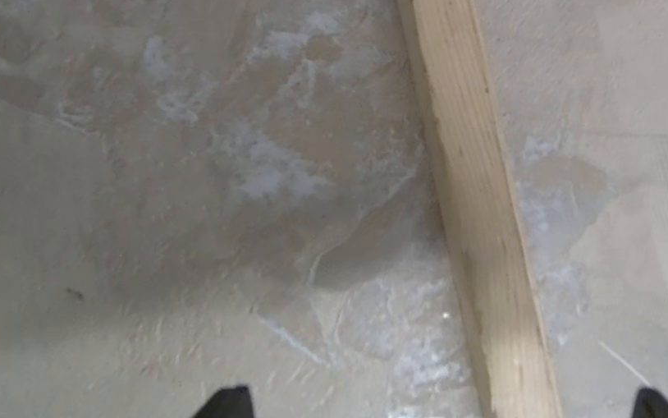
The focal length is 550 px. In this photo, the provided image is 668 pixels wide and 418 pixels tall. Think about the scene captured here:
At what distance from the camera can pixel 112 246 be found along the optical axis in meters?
0.148

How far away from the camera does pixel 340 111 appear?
5.65 inches

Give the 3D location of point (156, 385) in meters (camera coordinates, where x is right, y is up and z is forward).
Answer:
(-0.040, -0.037, 0.152)

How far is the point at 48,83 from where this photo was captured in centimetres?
14.4

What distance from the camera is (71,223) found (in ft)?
0.484

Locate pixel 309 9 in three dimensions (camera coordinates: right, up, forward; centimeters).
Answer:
(-0.6, 4.9, 14.1)

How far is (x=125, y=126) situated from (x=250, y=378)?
66 mm

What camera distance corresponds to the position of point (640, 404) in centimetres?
8.8

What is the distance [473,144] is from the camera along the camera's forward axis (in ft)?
0.466

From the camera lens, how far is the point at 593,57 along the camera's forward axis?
14.1 cm

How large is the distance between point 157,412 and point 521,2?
0.438 ft

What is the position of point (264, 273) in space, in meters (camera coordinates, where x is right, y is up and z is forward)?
(-0.016, -0.014, 0.148)

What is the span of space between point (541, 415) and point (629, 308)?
3.7cm

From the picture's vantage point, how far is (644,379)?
0.494 feet

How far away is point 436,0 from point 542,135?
0.148 feet

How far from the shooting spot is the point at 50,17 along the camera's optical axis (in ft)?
0.466

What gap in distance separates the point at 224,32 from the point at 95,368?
0.264 ft
